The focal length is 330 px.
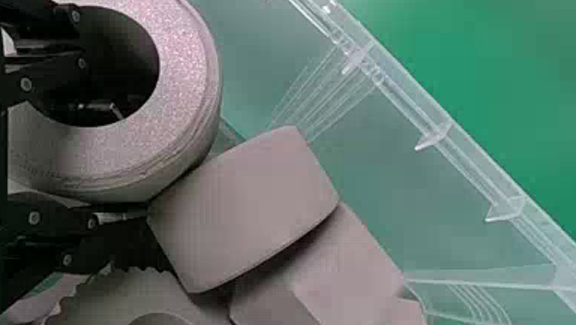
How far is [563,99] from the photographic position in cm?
43.1

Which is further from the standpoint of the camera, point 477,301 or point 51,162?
point 477,301

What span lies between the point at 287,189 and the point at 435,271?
137mm

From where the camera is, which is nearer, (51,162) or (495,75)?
(51,162)

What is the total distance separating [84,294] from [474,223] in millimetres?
186

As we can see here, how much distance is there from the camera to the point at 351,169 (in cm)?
19.5

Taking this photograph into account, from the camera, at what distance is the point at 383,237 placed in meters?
0.229

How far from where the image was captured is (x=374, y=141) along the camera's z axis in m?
0.167

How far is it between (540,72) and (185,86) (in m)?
0.491

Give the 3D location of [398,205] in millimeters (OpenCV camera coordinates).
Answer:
(65, 26, 193)

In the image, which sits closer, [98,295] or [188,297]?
[98,295]

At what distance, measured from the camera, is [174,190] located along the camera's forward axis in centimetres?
14.7

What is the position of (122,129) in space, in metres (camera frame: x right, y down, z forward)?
(-0.061, -0.012, 0.118)

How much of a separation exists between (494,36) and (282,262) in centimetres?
43.6

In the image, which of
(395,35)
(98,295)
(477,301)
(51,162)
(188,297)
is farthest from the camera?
(395,35)

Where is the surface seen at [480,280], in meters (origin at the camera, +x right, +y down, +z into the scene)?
(0.113, 0.070, 0.190)

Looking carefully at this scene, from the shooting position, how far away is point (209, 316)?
163 millimetres

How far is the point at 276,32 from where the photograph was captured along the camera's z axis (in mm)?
157

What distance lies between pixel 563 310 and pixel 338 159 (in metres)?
0.133

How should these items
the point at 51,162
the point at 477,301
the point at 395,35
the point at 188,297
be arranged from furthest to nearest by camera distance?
the point at 395,35 → the point at 477,301 → the point at 188,297 → the point at 51,162

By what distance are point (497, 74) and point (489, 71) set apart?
12mm

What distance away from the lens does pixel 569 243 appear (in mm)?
146

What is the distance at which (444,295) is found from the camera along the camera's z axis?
225 millimetres
